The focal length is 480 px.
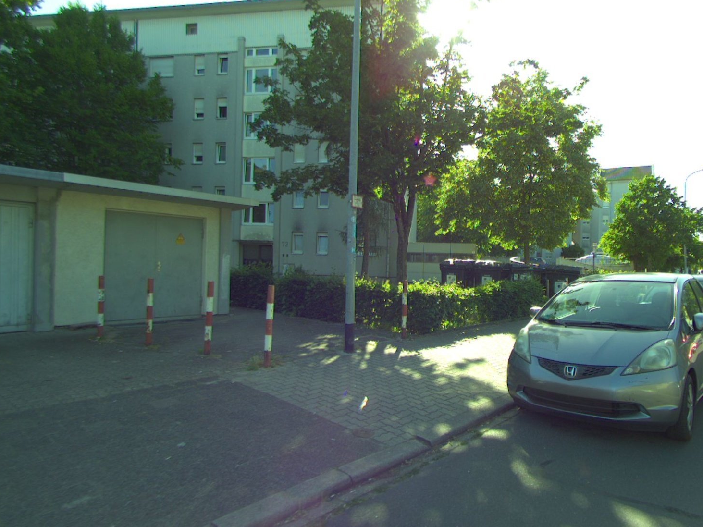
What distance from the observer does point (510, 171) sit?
67.6 ft

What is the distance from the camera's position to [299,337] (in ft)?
28.6

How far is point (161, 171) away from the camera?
26.3 m

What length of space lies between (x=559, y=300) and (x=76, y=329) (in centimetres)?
856

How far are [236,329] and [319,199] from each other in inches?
780

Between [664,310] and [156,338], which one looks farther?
[156,338]

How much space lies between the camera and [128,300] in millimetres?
10269

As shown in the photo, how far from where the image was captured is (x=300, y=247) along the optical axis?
95.1ft

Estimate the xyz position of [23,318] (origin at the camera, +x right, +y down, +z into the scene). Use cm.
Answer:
(-590, 96, 900)

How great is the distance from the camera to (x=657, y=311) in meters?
5.59

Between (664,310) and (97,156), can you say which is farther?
(97,156)

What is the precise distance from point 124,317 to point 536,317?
837 cm

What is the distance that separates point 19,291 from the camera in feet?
29.4

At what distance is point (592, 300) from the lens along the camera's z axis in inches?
248

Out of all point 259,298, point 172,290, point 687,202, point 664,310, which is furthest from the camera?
point 687,202

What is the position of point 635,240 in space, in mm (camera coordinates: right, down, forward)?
(17808, -1348, 28867)

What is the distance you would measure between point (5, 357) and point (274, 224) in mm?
22150

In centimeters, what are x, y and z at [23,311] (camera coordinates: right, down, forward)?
(-591, 83, 901)

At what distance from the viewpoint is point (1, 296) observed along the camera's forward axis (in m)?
8.78

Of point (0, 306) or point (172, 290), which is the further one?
point (172, 290)

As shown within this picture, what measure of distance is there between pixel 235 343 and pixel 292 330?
1660 millimetres

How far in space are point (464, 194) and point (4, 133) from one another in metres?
19.0

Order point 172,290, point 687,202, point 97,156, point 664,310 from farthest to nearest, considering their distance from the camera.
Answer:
1. point 687,202
2. point 97,156
3. point 172,290
4. point 664,310
